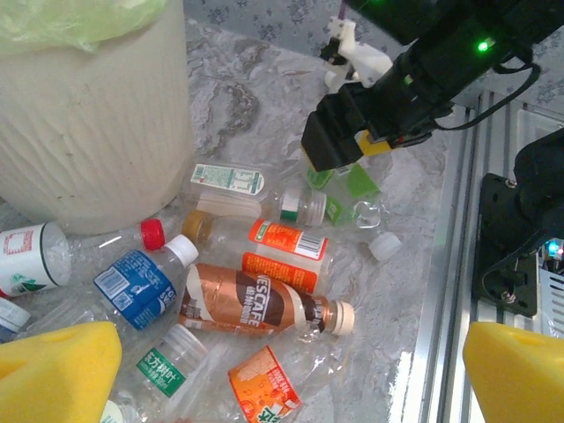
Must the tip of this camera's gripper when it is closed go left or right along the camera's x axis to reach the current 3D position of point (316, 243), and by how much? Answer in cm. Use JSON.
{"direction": "right", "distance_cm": 2.8}

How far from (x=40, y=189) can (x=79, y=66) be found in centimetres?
14.2

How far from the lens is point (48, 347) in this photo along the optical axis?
0.074m

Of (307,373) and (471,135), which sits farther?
(471,135)

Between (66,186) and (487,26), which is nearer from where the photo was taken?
(487,26)

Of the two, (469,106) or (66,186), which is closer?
(66,186)

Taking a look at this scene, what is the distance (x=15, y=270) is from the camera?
299mm

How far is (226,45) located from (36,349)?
24.75 inches

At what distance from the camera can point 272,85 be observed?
1.837ft

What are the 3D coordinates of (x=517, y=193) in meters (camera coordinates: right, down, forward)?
(0.263, -0.021, 0.390)

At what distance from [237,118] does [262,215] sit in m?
0.176

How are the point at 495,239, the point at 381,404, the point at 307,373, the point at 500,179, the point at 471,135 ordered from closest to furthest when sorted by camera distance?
the point at 307,373 < the point at 381,404 < the point at 495,239 < the point at 500,179 < the point at 471,135

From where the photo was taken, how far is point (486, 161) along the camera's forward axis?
1.701 ft

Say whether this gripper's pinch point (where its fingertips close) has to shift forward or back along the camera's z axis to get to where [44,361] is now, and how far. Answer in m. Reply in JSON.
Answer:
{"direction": "back", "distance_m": 0.025}

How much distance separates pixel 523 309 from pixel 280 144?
1.174ft

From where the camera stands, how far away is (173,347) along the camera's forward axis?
0.940 feet

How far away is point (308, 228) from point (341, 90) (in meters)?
0.168

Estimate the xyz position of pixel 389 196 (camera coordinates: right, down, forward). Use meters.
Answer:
(0.138, -0.020, 0.459)

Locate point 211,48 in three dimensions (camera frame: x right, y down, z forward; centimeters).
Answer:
(-13.0, -28.6, 59.9)

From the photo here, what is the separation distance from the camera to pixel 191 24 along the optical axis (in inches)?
24.96

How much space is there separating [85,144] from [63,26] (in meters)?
0.100

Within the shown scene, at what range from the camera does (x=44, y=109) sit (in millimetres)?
230

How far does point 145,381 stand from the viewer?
0.269m

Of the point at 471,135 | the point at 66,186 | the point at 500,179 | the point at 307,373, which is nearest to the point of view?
the point at 307,373

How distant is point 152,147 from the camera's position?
1.072 feet

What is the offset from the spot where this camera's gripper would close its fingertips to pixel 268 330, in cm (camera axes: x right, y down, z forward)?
(-1.8, 7.1, 21.9)

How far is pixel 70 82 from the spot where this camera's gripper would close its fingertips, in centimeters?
22.6
